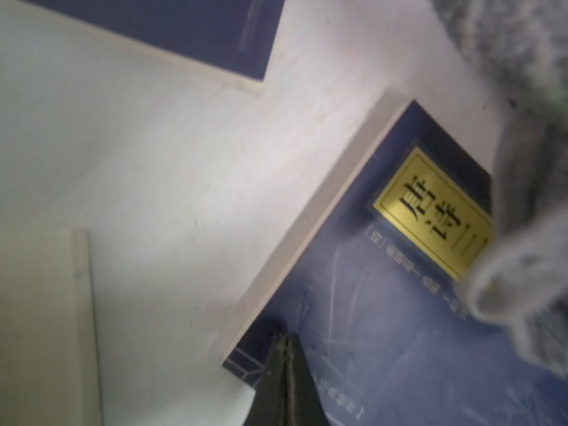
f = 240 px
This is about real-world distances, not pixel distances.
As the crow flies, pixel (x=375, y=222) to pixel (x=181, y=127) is 9.6 centimeters.
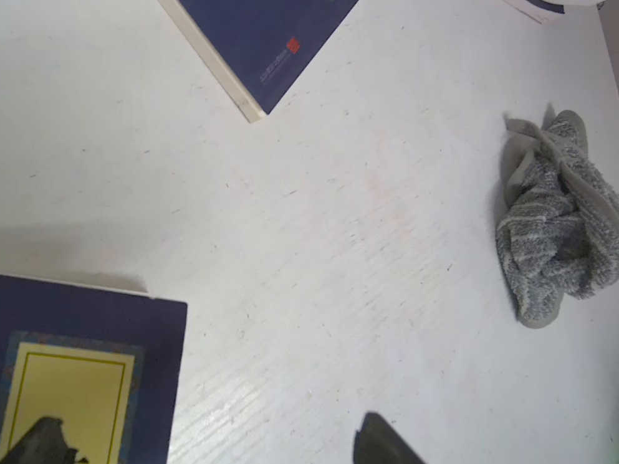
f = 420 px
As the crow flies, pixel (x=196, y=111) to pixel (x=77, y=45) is 5.2 centimeters.
